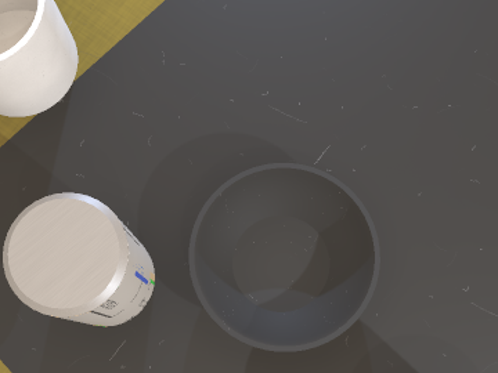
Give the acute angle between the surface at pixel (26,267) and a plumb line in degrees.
90 degrees.

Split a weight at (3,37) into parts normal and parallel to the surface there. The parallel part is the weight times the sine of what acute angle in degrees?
0 degrees.

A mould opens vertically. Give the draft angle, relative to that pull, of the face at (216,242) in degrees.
37 degrees.

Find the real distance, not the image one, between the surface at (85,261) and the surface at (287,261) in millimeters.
164 millimeters.

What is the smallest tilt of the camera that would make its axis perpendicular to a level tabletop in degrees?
14 degrees.

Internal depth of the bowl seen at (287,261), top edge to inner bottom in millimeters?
38 millimeters.

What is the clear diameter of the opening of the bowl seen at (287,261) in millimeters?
114 millimeters.

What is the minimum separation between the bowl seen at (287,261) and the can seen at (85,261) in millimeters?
26 millimeters.

